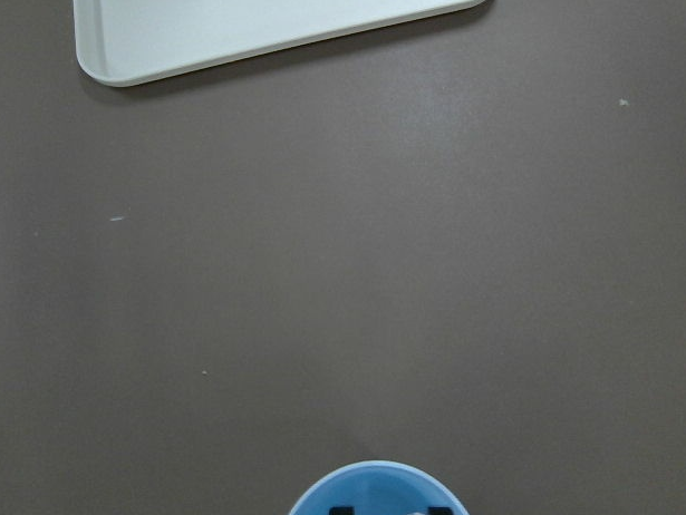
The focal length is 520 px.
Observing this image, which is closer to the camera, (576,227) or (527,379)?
(527,379)

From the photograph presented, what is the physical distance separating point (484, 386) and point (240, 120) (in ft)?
0.745

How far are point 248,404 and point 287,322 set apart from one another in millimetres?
49

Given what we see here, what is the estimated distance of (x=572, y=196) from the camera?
313 mm

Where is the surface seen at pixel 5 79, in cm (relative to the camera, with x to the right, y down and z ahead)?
(-24.3, -12.8, 37.0)

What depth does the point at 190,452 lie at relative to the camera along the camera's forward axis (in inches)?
10.89

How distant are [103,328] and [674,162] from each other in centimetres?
36.0

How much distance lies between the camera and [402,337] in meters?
0.290

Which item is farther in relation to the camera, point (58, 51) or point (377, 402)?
point (58, 51)

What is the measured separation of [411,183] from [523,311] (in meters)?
0.102

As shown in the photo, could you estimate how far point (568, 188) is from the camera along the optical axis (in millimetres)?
315

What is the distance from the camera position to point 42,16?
38.8 cm

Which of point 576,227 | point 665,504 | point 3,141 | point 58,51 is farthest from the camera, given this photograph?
point 58,51

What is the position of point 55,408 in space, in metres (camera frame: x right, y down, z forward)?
(-0.161, 0.084, 0.289)

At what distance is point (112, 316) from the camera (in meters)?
0.305

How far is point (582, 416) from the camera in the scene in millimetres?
270

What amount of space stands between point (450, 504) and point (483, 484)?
0.217 feet

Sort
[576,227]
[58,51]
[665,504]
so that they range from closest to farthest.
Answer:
1. [665,504]
2. [576,227]
3. [58,51]

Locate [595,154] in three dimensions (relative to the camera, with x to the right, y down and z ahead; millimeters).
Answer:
(158, -65, 321)

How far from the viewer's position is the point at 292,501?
0.871 ft

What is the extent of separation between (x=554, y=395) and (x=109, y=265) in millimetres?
268

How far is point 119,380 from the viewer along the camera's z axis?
0.292 metres

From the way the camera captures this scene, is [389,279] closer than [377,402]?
No
